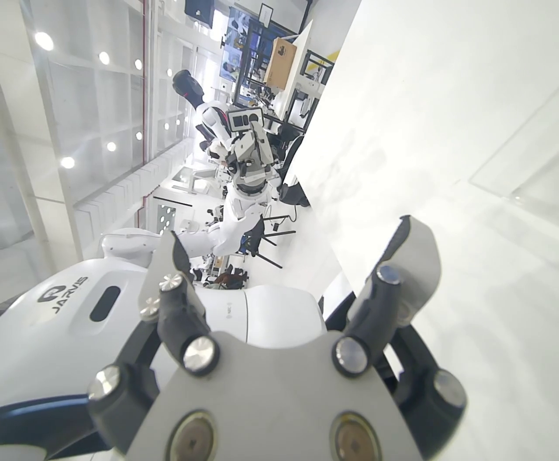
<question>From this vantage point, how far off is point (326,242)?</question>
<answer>Roughly 168 cm.</answer>
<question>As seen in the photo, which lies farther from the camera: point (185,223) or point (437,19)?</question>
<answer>Point (185,223).</answer>
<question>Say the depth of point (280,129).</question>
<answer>Roughly 277 cm.</answer>
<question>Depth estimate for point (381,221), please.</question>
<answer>Roughly 27 cm.</answer>
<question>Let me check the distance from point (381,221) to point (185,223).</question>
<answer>Roughly 584 cm.</answer>
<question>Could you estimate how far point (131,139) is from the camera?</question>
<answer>Roughly 432 cm.</answer>
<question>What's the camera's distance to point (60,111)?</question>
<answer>Roughly 296 cm.</answer>
